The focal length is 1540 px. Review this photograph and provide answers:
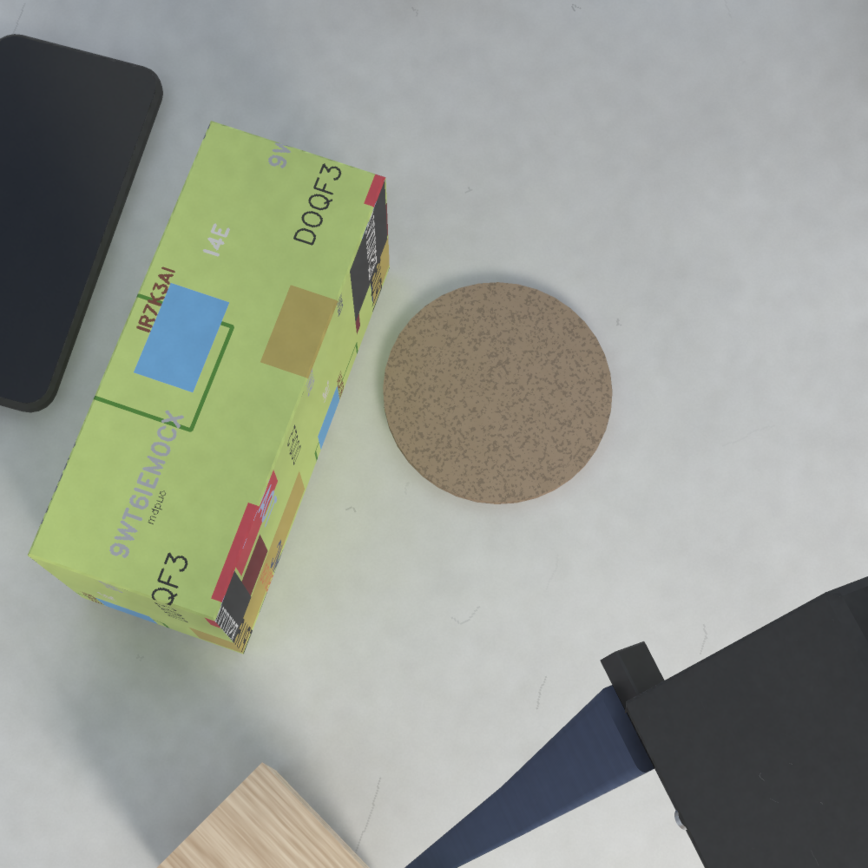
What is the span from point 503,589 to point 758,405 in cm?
12.5

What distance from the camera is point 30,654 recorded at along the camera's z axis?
0.577 metres

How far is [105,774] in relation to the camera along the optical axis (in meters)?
0.566

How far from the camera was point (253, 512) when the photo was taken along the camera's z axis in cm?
50.3

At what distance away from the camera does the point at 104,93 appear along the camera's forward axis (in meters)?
0.630

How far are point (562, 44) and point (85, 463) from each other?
28.0 centimetres

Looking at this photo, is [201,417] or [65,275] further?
[65,275]

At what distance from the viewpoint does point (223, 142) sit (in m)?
0.538

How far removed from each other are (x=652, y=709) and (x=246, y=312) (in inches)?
9.10

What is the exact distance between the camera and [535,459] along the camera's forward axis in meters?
0.596

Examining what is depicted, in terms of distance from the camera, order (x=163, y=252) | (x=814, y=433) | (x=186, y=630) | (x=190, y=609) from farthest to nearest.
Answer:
(x=814, y=433), (x=186, y=630), (x=163, y=252), (x=190, y=609)

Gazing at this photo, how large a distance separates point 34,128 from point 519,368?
22.0cm

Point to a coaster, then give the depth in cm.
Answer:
(497, 392), 60.2 cm

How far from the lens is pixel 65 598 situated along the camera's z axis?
1.913 ft

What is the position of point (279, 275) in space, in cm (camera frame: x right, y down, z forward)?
(-5.3, -5.4, 52.5)

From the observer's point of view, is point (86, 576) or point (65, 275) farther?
point (65, 275)

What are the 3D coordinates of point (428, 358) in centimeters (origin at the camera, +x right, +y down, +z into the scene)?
(-0.2, -3.0, 60.6)

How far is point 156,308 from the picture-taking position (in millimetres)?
521
